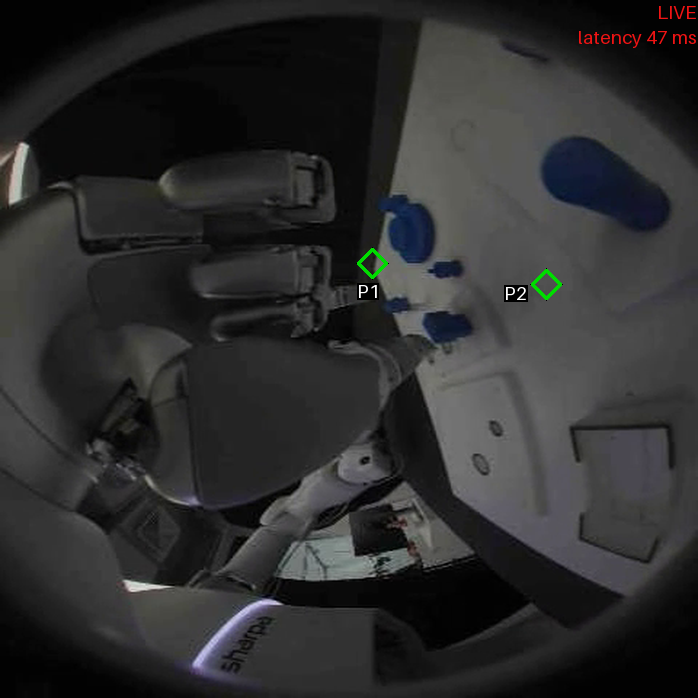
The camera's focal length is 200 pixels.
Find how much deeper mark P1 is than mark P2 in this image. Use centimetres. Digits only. 27.2
